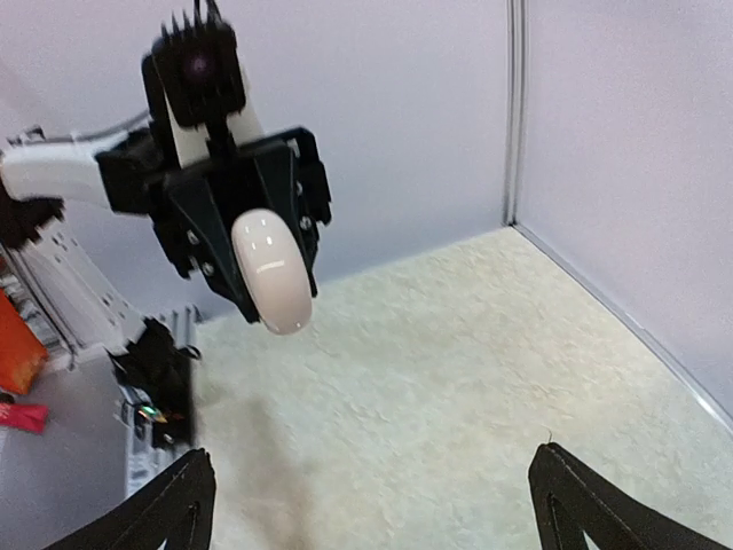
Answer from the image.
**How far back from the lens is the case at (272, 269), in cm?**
That's 13 cm.

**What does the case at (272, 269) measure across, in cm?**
Somewhere near 2 cm.

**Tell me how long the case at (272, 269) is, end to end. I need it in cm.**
5 cm end to end.

